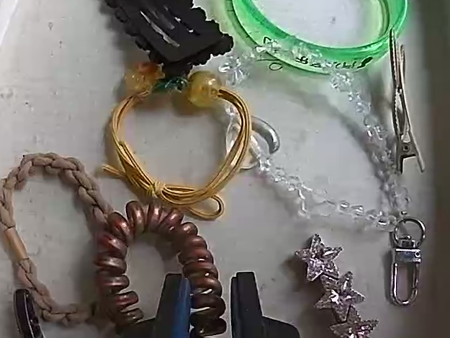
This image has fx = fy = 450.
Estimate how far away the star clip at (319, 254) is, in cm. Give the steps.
Actual size ≈ 1.6 cm
Edge pixels: (310, 236), (331, 277)
Apparent size = √((331 − 310)² + (277 − 236)²) = 46 px
Distance from the camera = focal length × actual size / apparent size = 450 × 1.6 / 46 = 15.7 cm
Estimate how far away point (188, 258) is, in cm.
14.2
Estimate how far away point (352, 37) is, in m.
0.18
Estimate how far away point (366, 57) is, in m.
0.16
